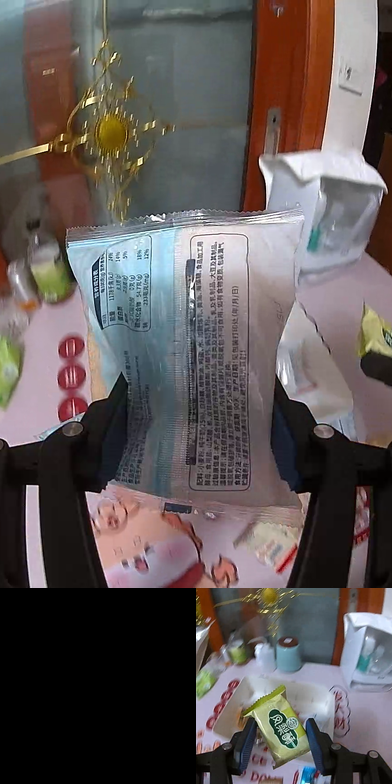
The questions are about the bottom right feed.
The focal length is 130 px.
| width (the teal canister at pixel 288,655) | 4.0 inches |
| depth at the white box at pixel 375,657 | 14.7 inches |
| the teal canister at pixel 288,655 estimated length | 6.2 inches |
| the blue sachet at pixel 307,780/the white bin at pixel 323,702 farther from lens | the white bin |
